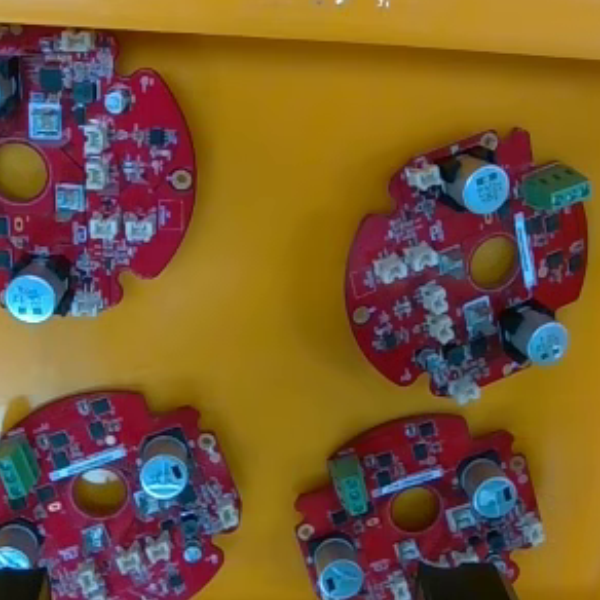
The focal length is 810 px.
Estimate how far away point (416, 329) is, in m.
0.270
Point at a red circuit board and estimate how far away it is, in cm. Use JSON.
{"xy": [393, 327], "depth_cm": 26.8}
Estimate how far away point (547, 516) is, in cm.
32.2
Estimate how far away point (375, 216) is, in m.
0.257
